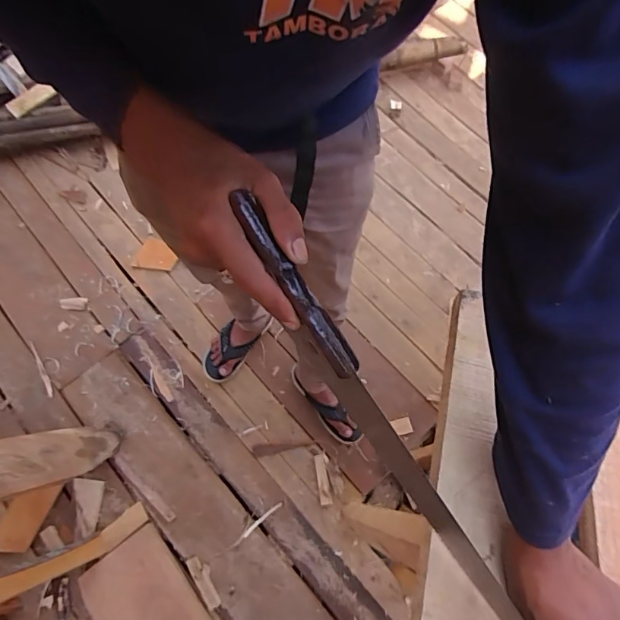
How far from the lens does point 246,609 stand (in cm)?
98.4

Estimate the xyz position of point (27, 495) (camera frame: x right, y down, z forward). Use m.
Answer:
(-0.738, 0.488, 1.111)

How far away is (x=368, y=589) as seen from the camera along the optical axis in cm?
100.3

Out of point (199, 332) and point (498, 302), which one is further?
point (199, 332)

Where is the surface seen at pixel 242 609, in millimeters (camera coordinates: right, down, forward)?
(-158, 704, 983)

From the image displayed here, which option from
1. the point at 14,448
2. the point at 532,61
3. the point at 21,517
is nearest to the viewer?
the point at 532,61

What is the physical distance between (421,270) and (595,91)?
121.6 centimetres

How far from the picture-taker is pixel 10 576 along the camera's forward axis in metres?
0.758

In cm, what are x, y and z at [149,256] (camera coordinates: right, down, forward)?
(-48.8, -15.8, 134.0)

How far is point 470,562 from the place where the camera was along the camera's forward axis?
13.44 inches

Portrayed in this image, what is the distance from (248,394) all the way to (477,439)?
0.853 m

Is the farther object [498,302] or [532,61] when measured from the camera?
[498,302]

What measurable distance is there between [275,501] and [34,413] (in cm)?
67.5

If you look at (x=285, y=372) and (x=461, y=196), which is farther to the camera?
(x=461, y=196)

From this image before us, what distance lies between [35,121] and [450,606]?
5.560 ft

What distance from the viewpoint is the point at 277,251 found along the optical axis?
0.948ft

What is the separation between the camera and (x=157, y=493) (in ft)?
3.504

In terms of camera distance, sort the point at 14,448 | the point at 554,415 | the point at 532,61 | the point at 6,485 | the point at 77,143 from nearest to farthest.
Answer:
the point at 532,61, the point at 554,415, the point at 6,485, the point at 14,448, the point at 77,143

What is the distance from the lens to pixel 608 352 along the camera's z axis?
0.243m

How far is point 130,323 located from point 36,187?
0.583 m

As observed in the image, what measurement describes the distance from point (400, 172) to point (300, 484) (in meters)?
1.053

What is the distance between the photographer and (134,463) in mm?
1103

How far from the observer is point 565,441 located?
0.280 metres
